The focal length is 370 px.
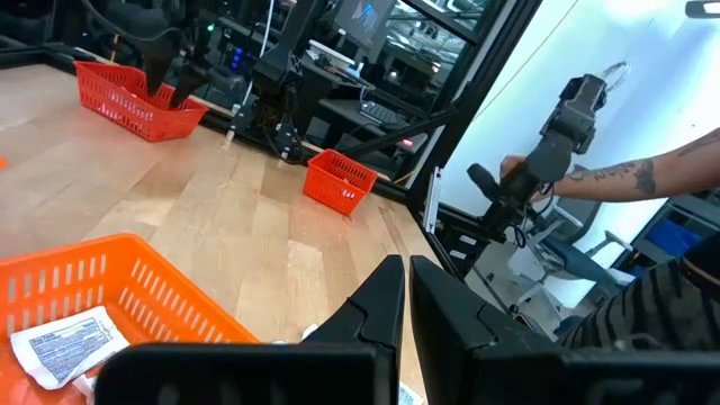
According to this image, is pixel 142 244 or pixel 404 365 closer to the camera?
pixel 142 244

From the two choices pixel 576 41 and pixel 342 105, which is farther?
pixel 576 41

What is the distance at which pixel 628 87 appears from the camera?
284.4 centimetres

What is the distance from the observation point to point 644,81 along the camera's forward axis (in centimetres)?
280.5

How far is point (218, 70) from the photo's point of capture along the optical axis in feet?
1.665

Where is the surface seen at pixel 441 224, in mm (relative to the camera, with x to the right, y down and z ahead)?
(189, 43, 879)

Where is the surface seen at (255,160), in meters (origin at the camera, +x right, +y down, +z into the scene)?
(-0.198, -0.085, 0.673)

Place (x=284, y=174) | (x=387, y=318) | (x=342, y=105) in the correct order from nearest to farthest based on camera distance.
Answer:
(x=387, y=318), (x=284, y=174), (x=342, y=105)

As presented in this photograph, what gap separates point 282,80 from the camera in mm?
659

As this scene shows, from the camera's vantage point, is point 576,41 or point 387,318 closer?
point 387,318

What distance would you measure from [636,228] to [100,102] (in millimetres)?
3435

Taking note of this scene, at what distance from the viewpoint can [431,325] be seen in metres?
0.079

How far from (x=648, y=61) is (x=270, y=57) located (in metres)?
3.259

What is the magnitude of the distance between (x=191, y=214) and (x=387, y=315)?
41.3 centimetres

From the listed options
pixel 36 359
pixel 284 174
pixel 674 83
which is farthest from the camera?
pixel 674 83

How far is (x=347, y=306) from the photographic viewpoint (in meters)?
0.071

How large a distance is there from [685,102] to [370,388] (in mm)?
3764

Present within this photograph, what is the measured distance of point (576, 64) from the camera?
2890 mm

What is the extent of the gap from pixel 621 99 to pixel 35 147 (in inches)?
140.43

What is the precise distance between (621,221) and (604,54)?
1.305m

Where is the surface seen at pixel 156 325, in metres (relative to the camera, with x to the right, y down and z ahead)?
(-0.143, 0.082, 0.249)

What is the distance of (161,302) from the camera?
0.247 metres

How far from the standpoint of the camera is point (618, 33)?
9.000 feet
